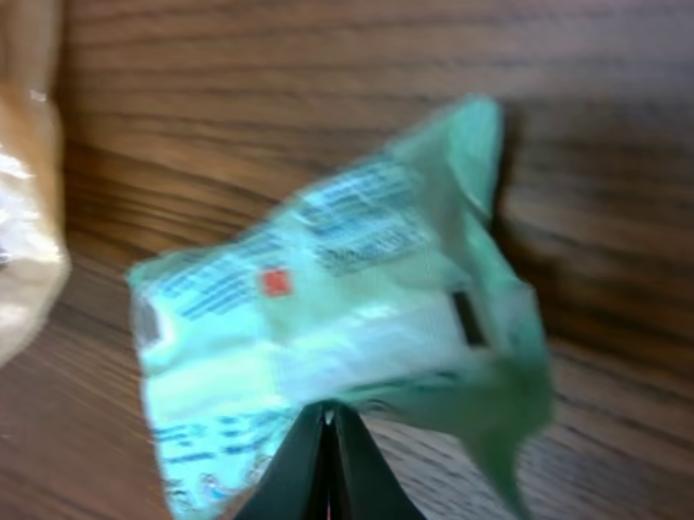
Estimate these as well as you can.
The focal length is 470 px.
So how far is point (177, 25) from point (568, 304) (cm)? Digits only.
13.1
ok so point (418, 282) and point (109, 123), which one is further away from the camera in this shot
point (109, 123)
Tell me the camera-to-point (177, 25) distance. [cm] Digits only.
13.6
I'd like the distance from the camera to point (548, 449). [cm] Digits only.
11.4
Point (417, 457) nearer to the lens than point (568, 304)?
no
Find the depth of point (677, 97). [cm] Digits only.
9.1
